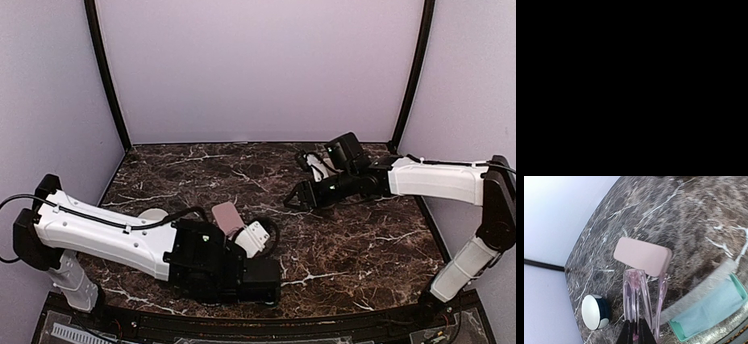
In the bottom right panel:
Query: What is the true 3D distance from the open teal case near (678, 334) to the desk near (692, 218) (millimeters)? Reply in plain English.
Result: The distance from the open teal case near (678, 334) to the desk near (692, 218) is 256 millimeters.
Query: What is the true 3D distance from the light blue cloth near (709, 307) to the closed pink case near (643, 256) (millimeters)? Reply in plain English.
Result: The distance from the light blue cloth near (709, 307) to the closed pink case near (643, 256) is 184 millimeters.
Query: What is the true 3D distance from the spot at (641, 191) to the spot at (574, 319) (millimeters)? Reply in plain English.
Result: The distance from the spot at (641, 191) to the spot at (574, 319) is 672 millimeters.
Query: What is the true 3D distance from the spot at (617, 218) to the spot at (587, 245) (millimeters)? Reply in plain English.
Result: The distance from the spot at (617, 218) to the spot at (587, 245) is 210 millimeters.
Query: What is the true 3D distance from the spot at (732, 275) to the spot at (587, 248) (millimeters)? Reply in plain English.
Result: The distance from the spot at (732, 275) to the spot at (587, 248) is 545 millimeters.
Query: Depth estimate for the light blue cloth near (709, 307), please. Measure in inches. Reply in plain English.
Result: Measured from the camera, the light blue cloth near (709, 307) is 7.2 inches away.
